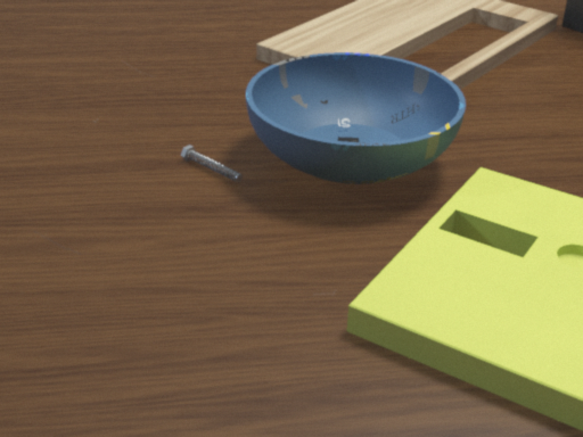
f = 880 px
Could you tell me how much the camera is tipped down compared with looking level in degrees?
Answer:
33
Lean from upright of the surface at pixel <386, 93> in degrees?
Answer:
35
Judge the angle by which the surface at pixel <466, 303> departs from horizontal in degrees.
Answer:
0
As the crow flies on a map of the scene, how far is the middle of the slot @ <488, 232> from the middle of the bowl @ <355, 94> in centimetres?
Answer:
8.6
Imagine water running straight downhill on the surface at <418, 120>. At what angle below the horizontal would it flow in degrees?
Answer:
44
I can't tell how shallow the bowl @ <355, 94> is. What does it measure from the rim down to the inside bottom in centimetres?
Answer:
2.7
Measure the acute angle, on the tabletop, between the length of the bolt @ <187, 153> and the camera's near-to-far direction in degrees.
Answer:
49
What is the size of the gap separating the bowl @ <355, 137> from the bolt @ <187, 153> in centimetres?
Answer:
1.5
